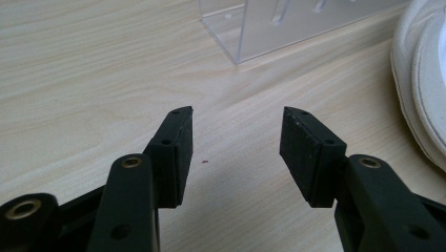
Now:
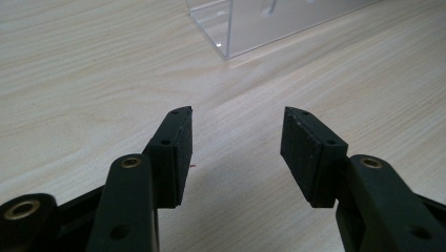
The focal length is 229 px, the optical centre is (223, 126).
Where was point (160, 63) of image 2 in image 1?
[174, 65]
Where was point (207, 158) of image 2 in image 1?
[219, 154]
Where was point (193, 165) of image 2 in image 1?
[205, 161]
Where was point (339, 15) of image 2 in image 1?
[343, 24]
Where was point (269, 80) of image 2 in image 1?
[277, 84]
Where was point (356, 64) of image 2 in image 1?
[358, 71]
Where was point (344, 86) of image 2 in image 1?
[347, 92]
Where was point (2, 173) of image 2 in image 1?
[29, 163]
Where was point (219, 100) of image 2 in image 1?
[230, 101]
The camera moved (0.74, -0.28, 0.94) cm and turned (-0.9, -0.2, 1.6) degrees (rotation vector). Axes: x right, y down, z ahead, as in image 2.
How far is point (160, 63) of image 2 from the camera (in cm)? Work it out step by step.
In image 1: (174, 65)
Lens distortion: small
Without the rotation = (174, 65) rotated by (0.9, 0.2, -1.6) degrees = (173, 63)
Parallax in x = 173 - 160 = 13 px
Pixels from centre = 173 - 223 = -50 px
Depth = (focal length * move right - pixels from centre * move ahead) / parallax = (229 * 0.74 - (-50) * 0.94) / 13 = (169.46 - (-47)) / 13 = 216.46 / 13 = 16.7 cm
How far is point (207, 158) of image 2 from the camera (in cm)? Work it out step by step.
In image 1: (219, 154)
Lens distortion: small
Without the rotation = (219, 154) rotated by (0.9, 0.2, -1.6) degrees = (221, 150)
Parallax in x = 221 - 207 = 14 px
Pixels from centre = 221 - 223 = -2 px
Depth = (focal length * move right - pixels from centre * move ahead) / parallax = (229 * 0.74 - (-2) * 0.94) / 14 = (169.46 - (-1.88)) / 14 = 171.34 / 14 = 12.2 cm
